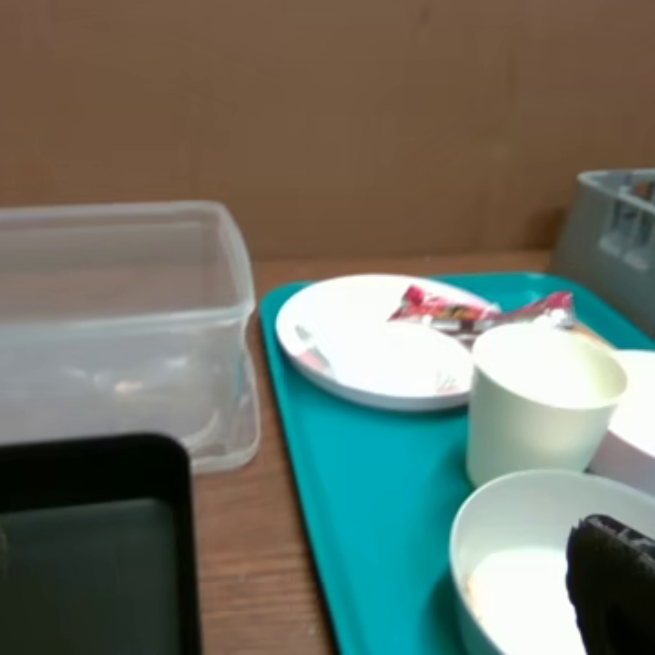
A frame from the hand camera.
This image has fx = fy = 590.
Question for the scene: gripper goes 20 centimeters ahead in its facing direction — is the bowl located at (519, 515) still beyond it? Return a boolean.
false

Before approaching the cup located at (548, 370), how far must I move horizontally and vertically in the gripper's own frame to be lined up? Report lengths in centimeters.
14.5 centimeters to the right; 9.4 centimeters down

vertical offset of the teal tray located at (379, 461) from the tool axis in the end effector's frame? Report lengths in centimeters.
15.8 centimeters down

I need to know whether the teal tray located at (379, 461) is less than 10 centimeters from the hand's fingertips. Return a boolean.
false

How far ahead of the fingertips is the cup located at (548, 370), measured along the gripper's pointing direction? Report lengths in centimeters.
21.6 centimeters

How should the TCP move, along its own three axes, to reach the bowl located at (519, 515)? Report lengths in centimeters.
11.4 centimeters to the right; 13.7 centimeters down; 14.9 centimeters forward

